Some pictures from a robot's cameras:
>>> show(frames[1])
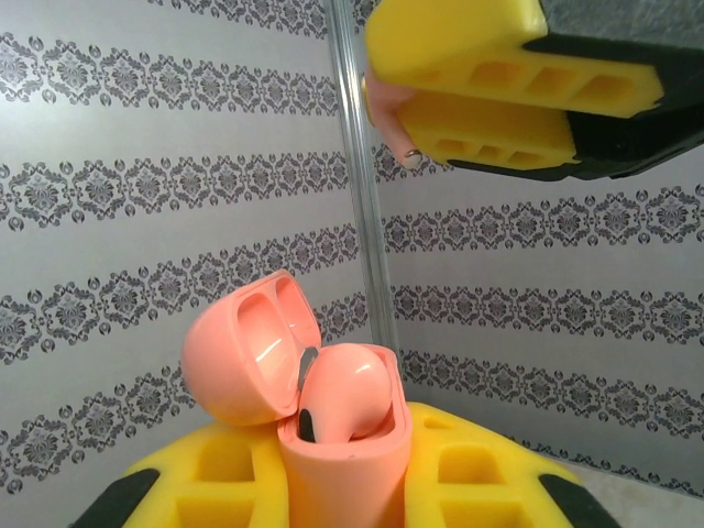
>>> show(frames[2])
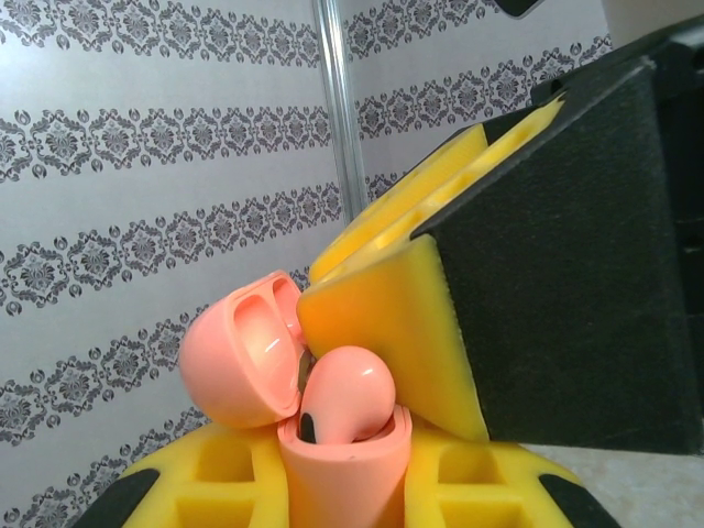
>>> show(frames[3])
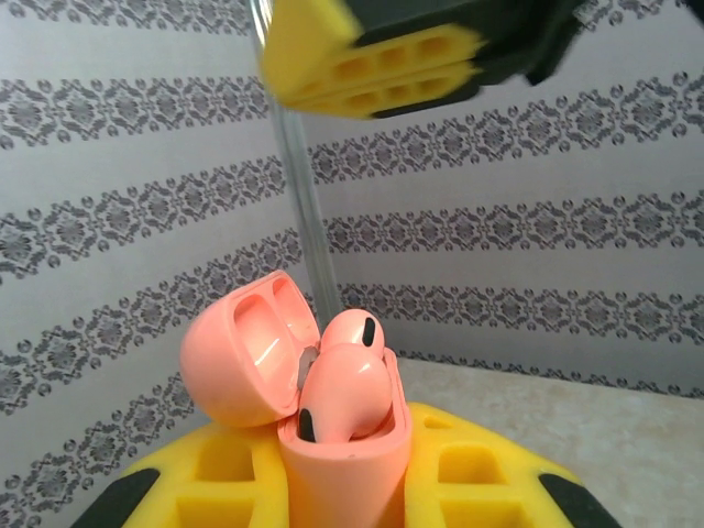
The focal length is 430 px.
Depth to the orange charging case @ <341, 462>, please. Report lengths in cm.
5.9 cm
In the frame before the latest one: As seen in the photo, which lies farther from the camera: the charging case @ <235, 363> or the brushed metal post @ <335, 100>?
the brushed metal post
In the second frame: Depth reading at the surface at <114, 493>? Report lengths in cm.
5.7 cm
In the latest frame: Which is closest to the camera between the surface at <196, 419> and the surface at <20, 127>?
the surface at <20, 127>
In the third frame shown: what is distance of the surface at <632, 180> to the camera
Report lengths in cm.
52.9 cm
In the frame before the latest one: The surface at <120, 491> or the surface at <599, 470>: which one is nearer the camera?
the surface at <120, 491>
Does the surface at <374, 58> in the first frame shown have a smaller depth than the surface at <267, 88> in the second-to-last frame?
yes
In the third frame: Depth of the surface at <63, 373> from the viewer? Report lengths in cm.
50.4 cm
